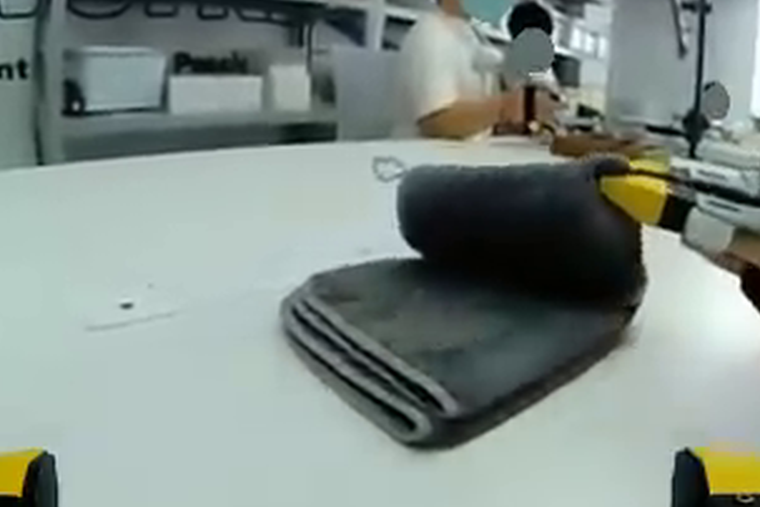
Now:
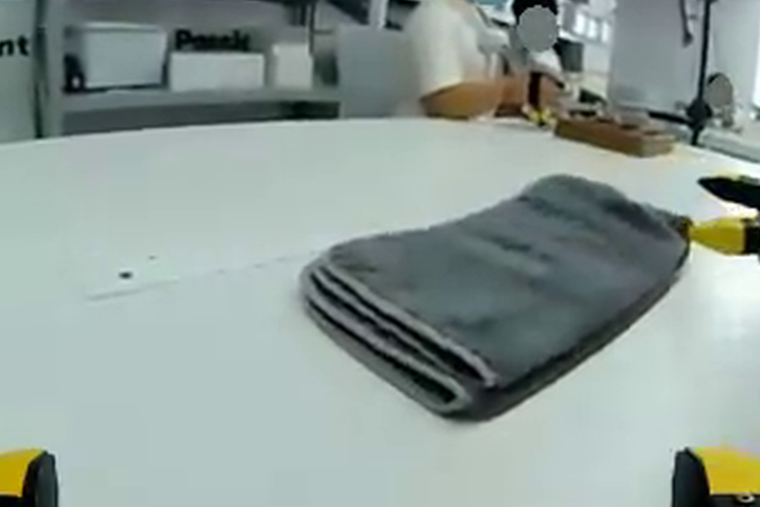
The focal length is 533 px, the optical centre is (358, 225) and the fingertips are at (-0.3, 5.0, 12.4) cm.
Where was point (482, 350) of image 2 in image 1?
[447, 381]
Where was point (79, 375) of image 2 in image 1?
[72, 404]
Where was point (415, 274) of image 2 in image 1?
[391, 304]
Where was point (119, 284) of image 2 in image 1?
[112, 315]
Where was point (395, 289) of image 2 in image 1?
[370, 320]
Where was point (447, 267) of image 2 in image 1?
[423, 296]
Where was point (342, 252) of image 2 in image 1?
[322, 281]
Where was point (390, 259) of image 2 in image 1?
[368, 289]
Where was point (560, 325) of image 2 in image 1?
[526, 356]
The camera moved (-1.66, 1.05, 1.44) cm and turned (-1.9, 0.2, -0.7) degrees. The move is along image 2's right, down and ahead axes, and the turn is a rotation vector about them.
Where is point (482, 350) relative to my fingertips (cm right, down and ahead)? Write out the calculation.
Same point in image 1: (447, 381)
Lens distortion: small
Without the rotation = (447, 381) rotated by (1.9, -0.2, 0.7) degrees = (443, 363)
Parallax in x = 443 - 482 = -39 px
Pixels from centre = 443 - 358 = 85 px
Depth = (focal length · move right - pixels from centre · move ahead) / parallax = (533 · (-1.66) - 85 · 1.44) / (-39) = (-884.78 - 122.4) / (-39) = -1007.18 / (-39) = 25.8 cm
Right of the camera ≈ 6.3 cm
Down from the camera ≈ 6.3 cm
From the fingertips = (right, down, depth) - fingertips = (6.3, 6.3, 25.8) - (-0.3, 5.0, 12.4) = (6.6, 1.3, 13.4) cm
Between the fingers? no
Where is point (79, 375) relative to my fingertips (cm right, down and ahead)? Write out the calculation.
Same point in image 1: (72, 404)
Lens distortion: too large to triangulate
Depth ≈ 23.3 cm
Right of the camera ≈ -14.0 cm
Down from the camera ≈ 7.5 cm
From the fingertips = (right, down, depth) - fingertips = (-14.0, 7.5, 23.3) - (-0.3, 5.0, 12.4) = (-13.7, 2.5, 10.9) cm
Between the fingers? no
